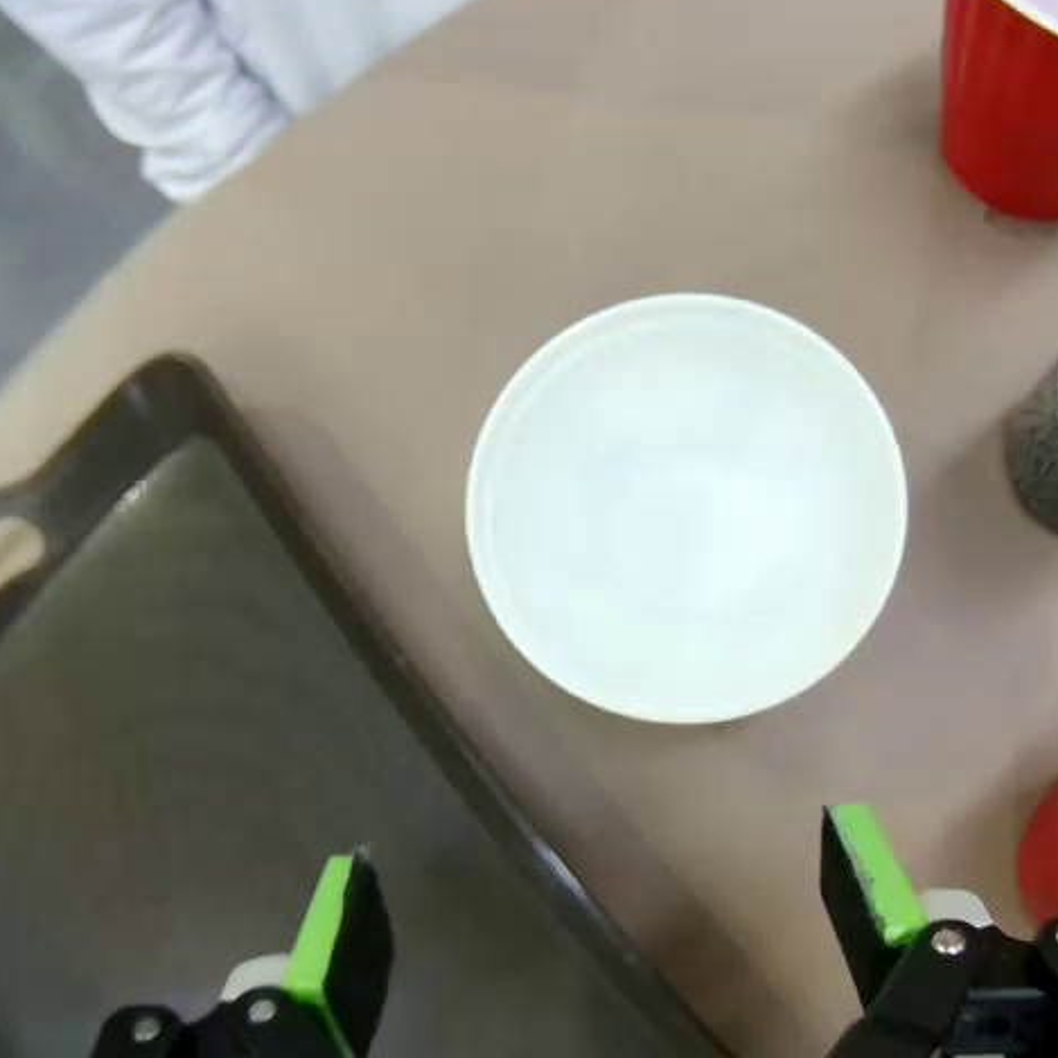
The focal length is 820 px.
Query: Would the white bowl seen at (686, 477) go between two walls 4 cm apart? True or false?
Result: False.
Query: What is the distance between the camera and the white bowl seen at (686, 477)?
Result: 20.4 cm.
